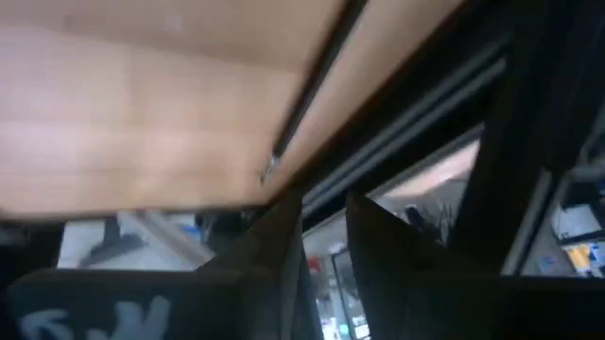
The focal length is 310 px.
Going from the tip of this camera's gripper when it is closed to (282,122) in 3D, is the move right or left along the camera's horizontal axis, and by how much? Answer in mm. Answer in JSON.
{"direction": "left", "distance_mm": 20}

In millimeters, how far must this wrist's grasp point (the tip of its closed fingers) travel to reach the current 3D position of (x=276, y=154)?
81

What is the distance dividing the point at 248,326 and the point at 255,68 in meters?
0.10

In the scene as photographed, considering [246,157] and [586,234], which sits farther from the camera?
[586,234]

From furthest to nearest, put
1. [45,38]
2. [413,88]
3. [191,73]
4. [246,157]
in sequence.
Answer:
[246,157] > [413,88] > [191,73] > [45,38]

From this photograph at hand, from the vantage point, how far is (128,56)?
9.7 centimetres

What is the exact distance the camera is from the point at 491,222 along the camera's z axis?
0.10 metres

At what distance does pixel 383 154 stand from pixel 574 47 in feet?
0.31

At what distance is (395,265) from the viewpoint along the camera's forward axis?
0.216 ft

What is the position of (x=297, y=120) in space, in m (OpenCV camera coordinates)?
(-0.001, -0.025, 0.152)

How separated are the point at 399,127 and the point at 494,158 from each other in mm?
55

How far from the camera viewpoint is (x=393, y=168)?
191 mm

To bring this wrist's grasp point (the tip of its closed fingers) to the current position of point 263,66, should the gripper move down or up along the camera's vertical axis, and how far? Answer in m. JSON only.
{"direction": "up", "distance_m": 0.057}

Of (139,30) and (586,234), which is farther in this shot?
(586,234)

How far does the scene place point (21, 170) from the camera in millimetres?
143

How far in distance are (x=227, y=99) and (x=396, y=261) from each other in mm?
94

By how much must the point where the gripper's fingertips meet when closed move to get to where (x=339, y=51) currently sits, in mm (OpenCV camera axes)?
(4, -63, 4)

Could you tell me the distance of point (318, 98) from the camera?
13.9cm

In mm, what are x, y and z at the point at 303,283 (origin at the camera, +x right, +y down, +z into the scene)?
(3, 86, 232)

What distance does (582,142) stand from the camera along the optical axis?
0.276ft

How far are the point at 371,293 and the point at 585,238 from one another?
320.1 centimetres

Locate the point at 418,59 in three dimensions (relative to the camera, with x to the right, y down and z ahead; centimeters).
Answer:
(4.9, -4.6, 12.6)

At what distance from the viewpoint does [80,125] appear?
122mm

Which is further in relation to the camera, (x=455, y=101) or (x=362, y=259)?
(x=455, y=101)

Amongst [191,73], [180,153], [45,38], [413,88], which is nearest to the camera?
[45,38]

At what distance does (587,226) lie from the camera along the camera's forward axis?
2.50 m

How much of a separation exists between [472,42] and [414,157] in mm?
84
